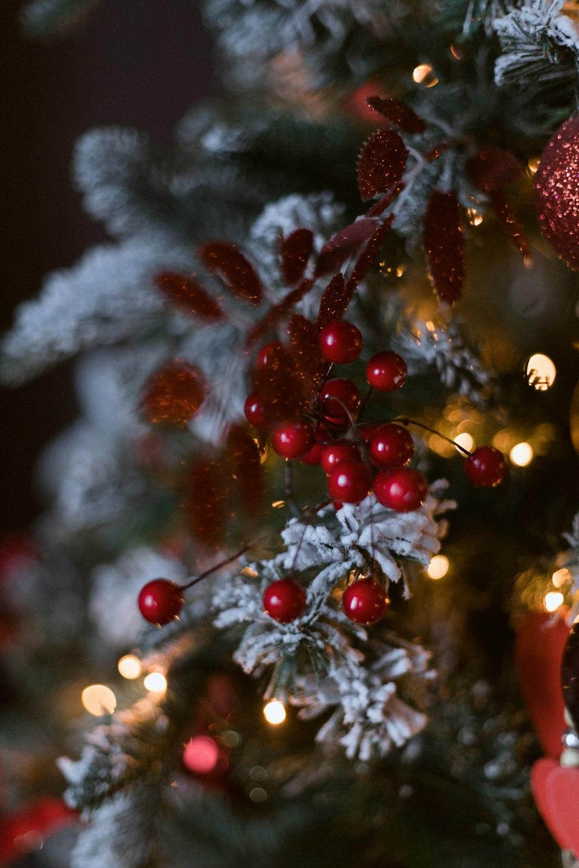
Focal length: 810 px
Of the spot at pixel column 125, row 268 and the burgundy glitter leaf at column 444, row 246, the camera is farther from the spot at pixel column 125, row 268.
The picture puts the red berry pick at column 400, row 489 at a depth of 211 mm.
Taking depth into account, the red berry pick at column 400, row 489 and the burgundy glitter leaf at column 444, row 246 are 76 mm apart.
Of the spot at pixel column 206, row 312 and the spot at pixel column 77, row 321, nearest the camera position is the spot at pixel column 206, row 312.
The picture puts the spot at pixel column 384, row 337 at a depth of 283 mm.
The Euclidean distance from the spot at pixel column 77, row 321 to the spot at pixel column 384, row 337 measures 135 mm.
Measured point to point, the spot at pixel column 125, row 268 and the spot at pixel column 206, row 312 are 97 mm apart.
